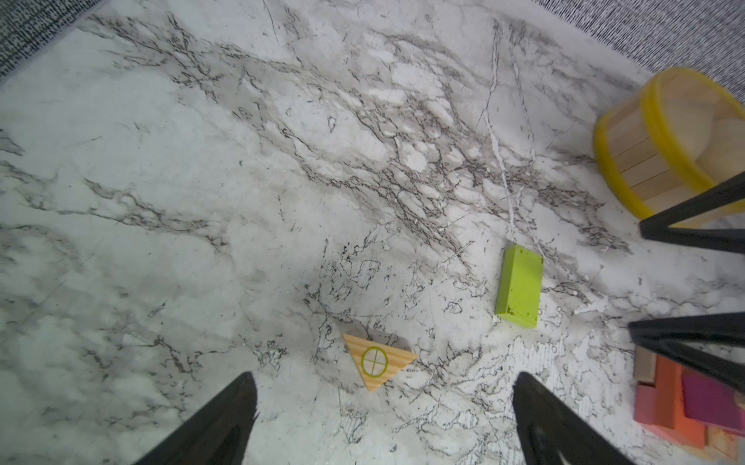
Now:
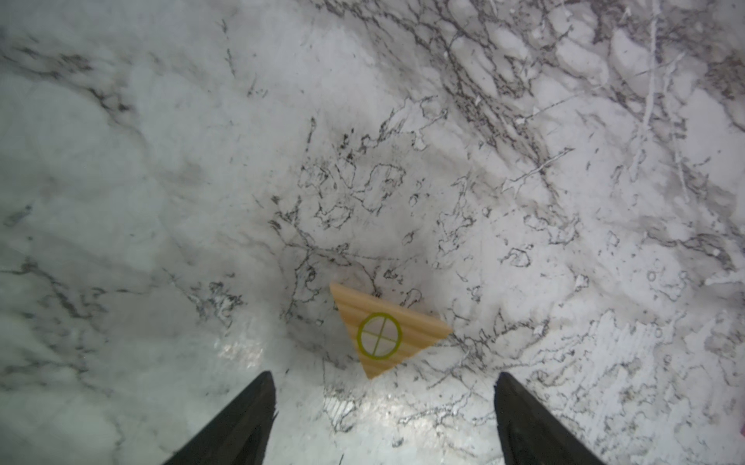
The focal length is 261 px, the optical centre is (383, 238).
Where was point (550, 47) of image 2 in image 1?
[450, 191]
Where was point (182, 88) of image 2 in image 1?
[255, 230]
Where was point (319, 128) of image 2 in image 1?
[330, 244]
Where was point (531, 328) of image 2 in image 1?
[470, 353]
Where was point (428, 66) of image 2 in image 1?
[387, 207]
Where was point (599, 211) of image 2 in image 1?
[497, 275]
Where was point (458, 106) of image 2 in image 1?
[406, 225]
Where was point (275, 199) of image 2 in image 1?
[306, 286]
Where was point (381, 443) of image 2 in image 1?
[382, 449]
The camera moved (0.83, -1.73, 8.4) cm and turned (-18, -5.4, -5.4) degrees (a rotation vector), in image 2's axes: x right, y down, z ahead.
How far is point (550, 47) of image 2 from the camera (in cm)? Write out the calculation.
In image 1: (450, 191)
Lens distortion: small, but non-square pixels can throw off triangulation
Depth by eye ≈ 13.3 cm
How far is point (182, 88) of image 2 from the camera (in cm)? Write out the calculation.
In image 1: (255, 230)
Lens distortion: small, but non-square pixels can throw off triangulation
Depth by eye ≈ 10.6 cm
